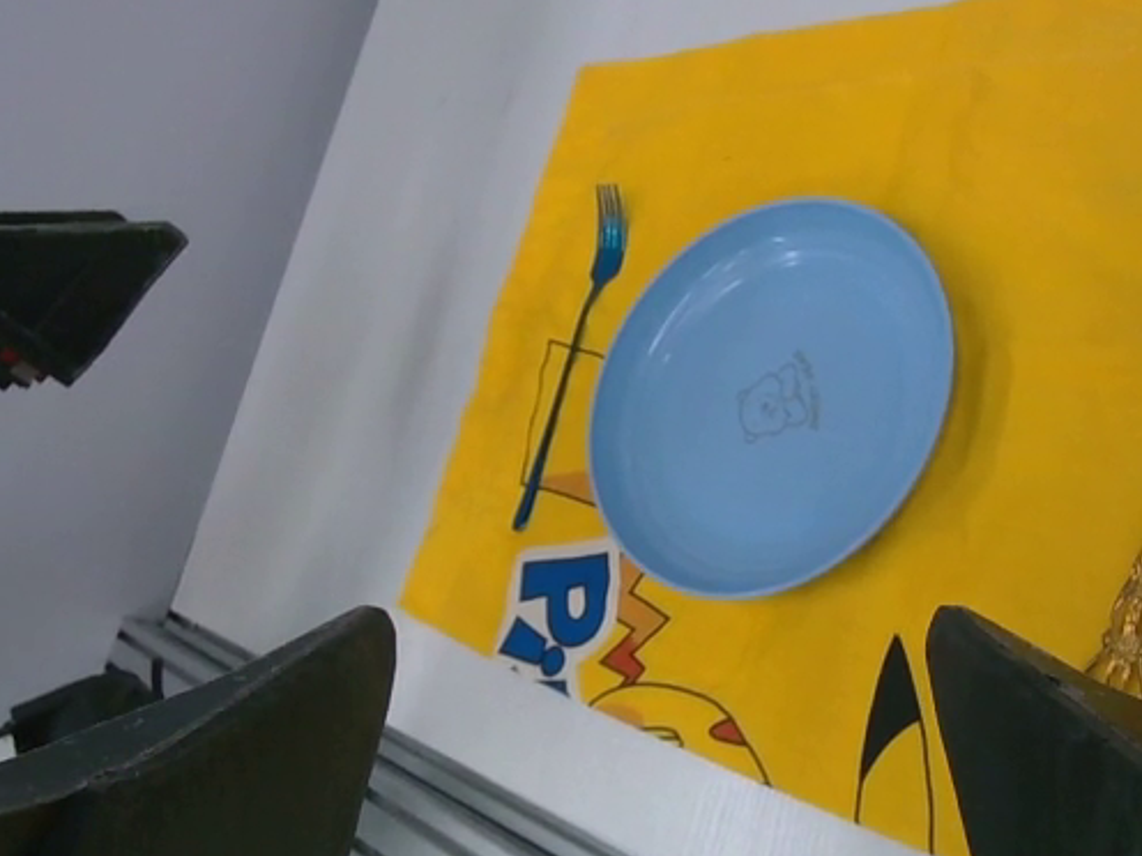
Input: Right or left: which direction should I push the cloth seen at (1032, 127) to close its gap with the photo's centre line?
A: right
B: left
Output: B
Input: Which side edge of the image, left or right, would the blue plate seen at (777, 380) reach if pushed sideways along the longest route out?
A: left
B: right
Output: A
